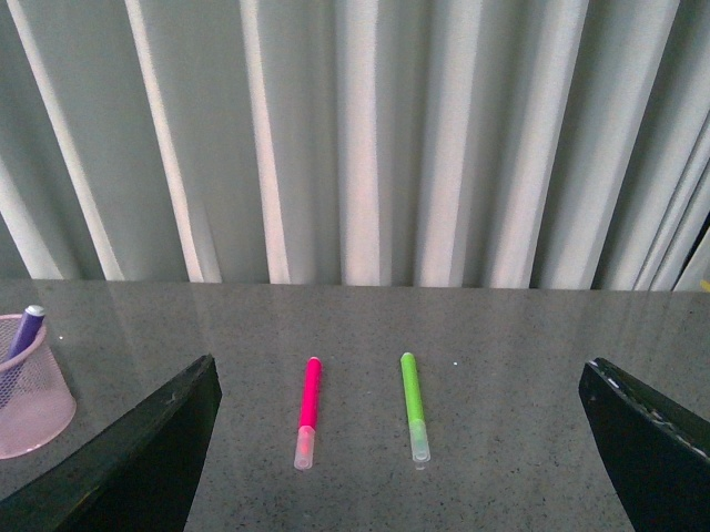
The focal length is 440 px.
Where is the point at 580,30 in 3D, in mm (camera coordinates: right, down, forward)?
(243, -261, 473)

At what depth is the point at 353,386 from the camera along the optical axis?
1.579 feet

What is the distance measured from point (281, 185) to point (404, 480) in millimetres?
388

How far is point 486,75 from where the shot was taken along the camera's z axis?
52.6 centimetres

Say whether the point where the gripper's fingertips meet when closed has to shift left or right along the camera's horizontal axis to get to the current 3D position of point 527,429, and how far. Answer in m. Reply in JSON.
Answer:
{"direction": "right", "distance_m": 0.159}

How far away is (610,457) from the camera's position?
0.288 feet

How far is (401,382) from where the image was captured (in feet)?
1.59

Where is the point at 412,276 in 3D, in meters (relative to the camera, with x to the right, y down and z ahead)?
(0.089, 0.008, 0.698)

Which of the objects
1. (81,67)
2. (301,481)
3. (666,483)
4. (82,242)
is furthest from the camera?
(82,242)

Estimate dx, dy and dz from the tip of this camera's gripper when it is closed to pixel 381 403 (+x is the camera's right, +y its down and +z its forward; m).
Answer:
(0.019, 0.115, 0.357)

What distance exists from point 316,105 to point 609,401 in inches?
21.96

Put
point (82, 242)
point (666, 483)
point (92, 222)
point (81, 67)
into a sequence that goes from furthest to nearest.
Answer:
1. point (82, 242)
2. point (92, 222)
3. point (81, 67)
4. point (666, 483)

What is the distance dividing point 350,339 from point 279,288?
0.548 feet

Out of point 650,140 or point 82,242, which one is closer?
point 650,140

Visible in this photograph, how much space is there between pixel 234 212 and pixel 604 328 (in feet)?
1.76

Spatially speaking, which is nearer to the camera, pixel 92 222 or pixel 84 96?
pixel 84 96

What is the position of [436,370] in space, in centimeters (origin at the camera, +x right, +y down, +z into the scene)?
(9.2, 11.3, 50.2)

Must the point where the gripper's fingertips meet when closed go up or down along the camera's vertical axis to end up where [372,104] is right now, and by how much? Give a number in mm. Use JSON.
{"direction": "up", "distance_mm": 225}

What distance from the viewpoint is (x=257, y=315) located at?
0.60 metres

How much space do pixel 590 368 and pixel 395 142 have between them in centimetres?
52.6

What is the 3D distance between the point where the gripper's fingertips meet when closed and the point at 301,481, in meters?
0.33

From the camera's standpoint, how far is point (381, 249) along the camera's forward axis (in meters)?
0.64

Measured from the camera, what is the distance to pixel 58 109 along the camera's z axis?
0.53 meters

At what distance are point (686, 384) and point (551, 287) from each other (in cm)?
22.1

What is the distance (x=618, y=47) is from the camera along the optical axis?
0.50 meters

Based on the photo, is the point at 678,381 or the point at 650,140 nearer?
the point at 678,381

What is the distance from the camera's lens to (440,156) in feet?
1.87
